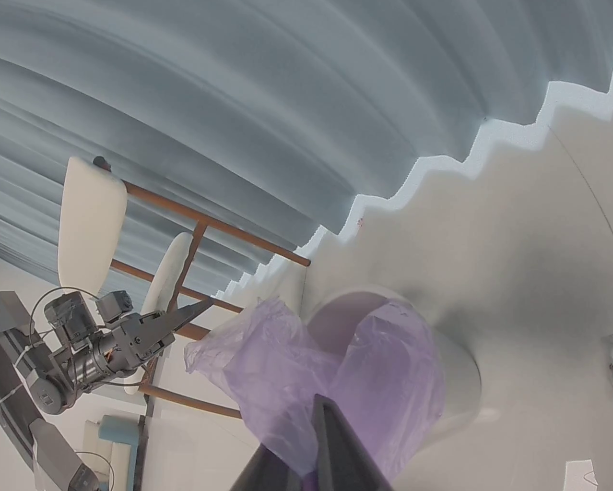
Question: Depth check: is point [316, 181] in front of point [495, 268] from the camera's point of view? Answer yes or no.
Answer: No.

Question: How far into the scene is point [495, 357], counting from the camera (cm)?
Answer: 30.3 centimetres.

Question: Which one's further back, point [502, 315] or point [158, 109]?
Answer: Point [158, 109].

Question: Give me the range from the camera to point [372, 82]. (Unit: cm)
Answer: 46.8 centimetres.

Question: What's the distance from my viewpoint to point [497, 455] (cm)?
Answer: 22.0 centimetres.

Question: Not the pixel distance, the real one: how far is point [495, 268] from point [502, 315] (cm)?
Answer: 8.3 centimetres.

